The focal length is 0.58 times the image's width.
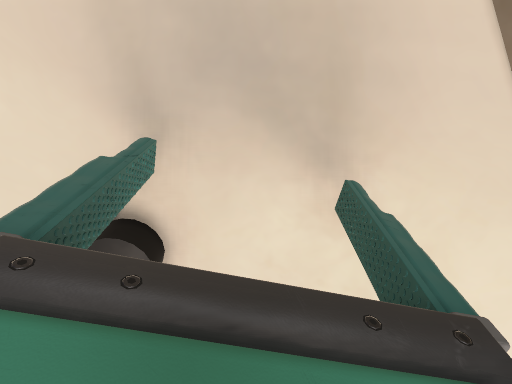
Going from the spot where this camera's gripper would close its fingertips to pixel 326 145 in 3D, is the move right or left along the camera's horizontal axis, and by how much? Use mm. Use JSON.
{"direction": "right", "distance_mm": 57}

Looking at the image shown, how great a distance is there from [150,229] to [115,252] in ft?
0.114

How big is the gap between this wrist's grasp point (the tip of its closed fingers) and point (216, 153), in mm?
39

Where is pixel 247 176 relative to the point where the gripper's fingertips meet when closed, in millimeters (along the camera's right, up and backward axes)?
(-3, 1, -30)

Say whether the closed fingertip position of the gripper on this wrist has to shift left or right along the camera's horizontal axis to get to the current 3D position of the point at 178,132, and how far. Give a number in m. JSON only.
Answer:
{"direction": "left", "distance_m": 0.053}

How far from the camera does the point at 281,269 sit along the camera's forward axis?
275 mm

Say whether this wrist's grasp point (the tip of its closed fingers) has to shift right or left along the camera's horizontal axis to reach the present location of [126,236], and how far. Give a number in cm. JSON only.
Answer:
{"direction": "left", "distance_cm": 9.6}

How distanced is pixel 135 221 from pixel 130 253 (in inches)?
1.26

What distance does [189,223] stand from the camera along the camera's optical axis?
0.256m

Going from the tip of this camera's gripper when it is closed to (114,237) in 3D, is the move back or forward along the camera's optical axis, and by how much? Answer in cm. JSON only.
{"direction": "forward", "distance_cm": 2.0}

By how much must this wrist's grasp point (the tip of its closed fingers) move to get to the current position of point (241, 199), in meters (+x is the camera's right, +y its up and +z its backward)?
(-0.008, -0.017, -0.038)

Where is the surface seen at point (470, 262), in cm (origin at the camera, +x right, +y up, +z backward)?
(19.3, -6.3, -27.1)

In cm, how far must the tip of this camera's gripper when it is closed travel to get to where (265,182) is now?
3.4

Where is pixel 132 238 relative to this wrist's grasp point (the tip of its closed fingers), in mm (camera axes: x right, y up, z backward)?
(-92, -47, -26)

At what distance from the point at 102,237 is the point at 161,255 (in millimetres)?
50

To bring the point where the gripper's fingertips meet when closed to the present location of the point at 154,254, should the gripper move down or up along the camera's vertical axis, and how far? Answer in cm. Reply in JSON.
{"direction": "down", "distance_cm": 6.2}

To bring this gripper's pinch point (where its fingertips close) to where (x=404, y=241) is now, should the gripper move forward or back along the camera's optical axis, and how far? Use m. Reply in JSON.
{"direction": "back", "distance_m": 0.067}

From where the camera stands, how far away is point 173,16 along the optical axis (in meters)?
0.193

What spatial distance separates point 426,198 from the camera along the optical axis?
24.5cm

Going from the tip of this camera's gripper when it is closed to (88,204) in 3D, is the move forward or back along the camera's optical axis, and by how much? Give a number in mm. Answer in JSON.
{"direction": "back", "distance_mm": 89}
